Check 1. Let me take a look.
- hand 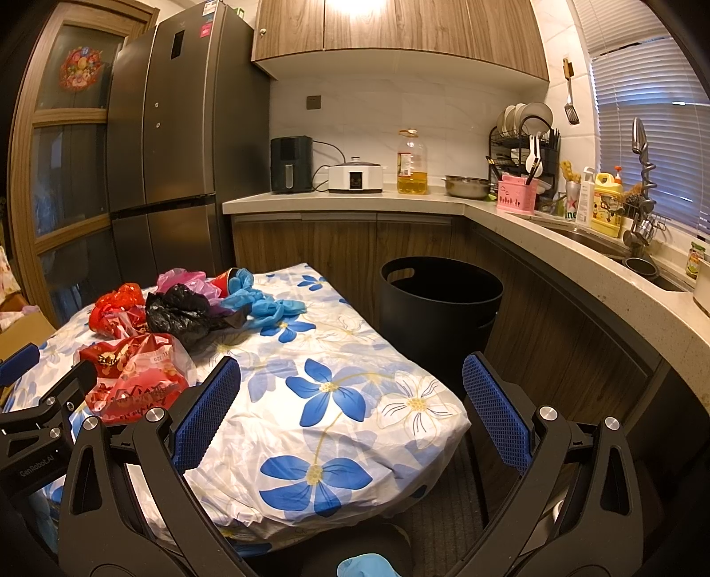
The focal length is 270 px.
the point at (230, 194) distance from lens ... 42.4 in
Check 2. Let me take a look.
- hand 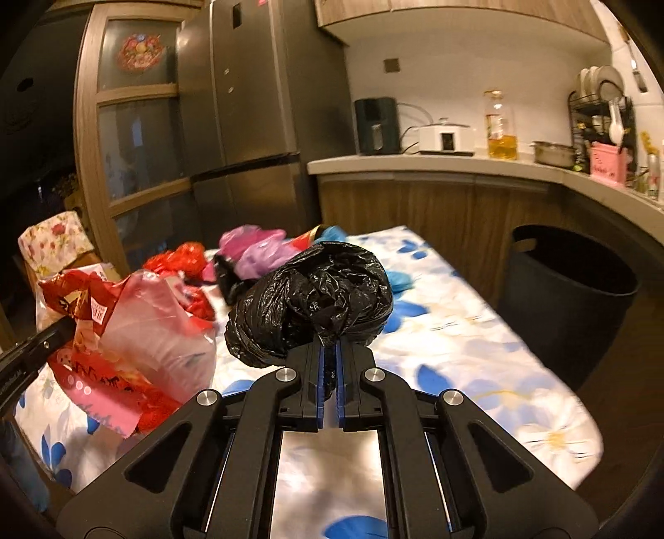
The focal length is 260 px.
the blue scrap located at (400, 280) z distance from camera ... 13.1 in
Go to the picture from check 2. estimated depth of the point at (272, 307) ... 4.9 in
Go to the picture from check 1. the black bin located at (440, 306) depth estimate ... 14.2 in
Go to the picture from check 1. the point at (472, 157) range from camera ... 53.8 in
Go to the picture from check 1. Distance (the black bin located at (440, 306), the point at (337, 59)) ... 54.0 in
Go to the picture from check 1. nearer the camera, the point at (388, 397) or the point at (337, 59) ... the point at (388, 397)
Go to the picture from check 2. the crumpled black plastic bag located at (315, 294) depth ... 4.8 in
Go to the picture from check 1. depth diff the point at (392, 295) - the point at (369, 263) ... -26.3 in
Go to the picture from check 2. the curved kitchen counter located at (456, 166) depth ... 28.6 in
